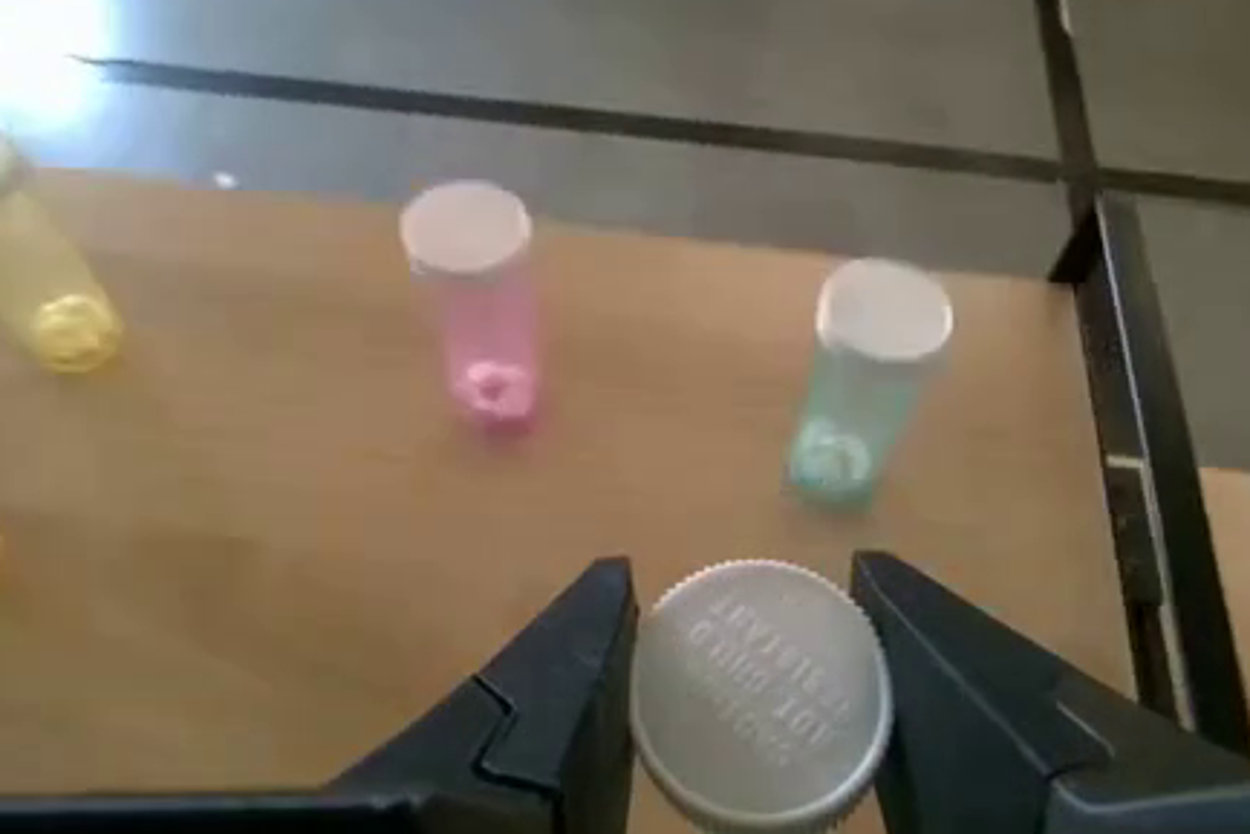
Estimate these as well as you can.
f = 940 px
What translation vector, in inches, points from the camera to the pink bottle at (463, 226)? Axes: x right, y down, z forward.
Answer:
-1.6, -1.7, 7.7
